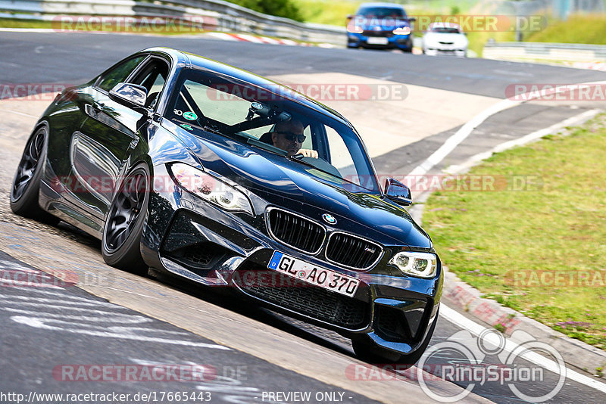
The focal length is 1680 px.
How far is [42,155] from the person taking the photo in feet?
45.7

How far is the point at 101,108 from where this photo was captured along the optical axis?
13.1 metres

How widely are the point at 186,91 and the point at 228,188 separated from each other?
2531 millimetres

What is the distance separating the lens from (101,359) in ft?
22.8

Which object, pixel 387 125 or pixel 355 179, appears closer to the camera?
pixel 355 179

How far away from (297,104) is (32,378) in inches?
285

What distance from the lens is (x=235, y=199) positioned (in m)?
10.0

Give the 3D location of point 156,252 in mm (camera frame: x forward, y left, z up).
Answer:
(10227, 893, -307)

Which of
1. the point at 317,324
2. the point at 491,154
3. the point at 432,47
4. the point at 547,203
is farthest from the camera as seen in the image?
the point at 432,47

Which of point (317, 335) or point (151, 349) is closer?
point (151, 349)

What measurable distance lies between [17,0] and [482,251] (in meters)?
33.4

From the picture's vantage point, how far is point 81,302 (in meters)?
8.60

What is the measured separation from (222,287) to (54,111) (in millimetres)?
4929

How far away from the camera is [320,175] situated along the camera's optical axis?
39.1 feet

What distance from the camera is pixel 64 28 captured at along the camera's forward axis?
172 feet

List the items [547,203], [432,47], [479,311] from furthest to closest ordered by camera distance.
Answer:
[432,47] > [547,203] > [479,311]

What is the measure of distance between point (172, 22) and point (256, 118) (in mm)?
47885

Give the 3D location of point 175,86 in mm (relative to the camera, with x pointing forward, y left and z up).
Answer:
(12445, 947, 857)

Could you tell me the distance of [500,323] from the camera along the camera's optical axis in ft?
49.0

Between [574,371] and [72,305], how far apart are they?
19.2ft

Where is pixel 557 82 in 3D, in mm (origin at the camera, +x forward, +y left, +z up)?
(45094, -6851, 3207)

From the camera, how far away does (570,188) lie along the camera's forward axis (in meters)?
25.6
